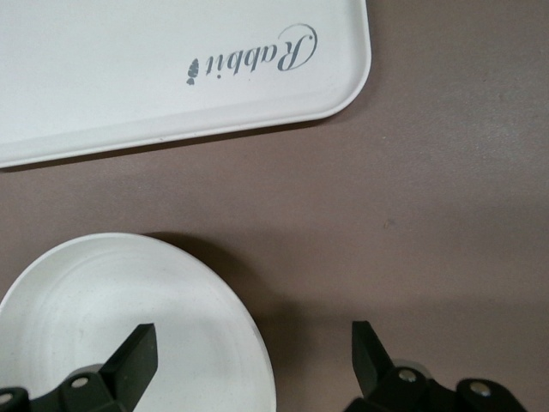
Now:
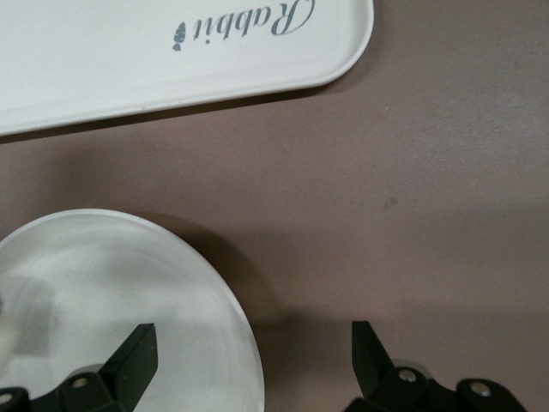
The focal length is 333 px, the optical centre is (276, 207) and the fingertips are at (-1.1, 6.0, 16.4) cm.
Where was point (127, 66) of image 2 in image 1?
[145, 99]
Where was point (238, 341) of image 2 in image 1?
[243, 336]
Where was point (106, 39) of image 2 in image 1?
[126, 73]
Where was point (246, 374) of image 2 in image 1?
[253, 366]
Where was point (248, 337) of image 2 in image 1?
[254, 333]
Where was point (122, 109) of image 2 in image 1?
[141, 139]
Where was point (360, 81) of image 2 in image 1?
[360, 113]
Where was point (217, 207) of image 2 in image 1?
[227, 225]
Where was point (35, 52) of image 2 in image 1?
[60, 85]
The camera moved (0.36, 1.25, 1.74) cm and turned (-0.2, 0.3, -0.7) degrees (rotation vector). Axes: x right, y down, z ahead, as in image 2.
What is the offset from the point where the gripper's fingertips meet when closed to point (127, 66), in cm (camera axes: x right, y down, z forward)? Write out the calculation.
Match in image 1: (145, 99)
Lens distortion: small
Without the rotation = (145, 99) rotated by (0.2, -0.3, 0.7) degrees = (144, 96)
Shift in y = 96 - 66 = 30 px
Pixels from centre = 96 - 207 = -111 px
Depth = (focal length × move down - pixels from centre × move ahead) / shift = (333 × 1.25 - (-111) × 1.74) / 30 = (416.25 - (-193.14)) / 30 = 609.39 / 30 = 20.3 cm
Right of the camera ≈ -9.2 cm
Down from the camera ≈ -8.7 cm
From the fingertips = (right, down, depth) - fingertips = (-9.2, -8.7, 20.3) - (-1.1, 6.0, 16.4) = (-8.1, -14.7, 3.9) cm
Would the fingertips close on that exact spot? no
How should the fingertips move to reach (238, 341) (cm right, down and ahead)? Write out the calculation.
Match in image 1: (243, 336)
Lens distortion: small
Without the rotation = (243, 336) rotated by (0.2, -0.3, 0.7) degrees = (240, 334)
Shift in y = 334 - 341 = -7 px, too small to triangulate
Estimated depth ≈ 18.6 cm
Right of the camera = (x - centre x) × depth / focal length = (238 - 276) × 18.6 / 333 = -2.1 cm
Down from the camera = (y - centre y) × depth / focal length = (341 - 207) × 18.6 / 333 = 7.5 cm
From the fingertips = (right, down, depth) - fingertips = (-2.1, 7.5, 18.6) - (-1.1, 6.0, 16.4) = (-1.0, 1.5, 2.2) cm
Would the fingertips close on that exact spot? no
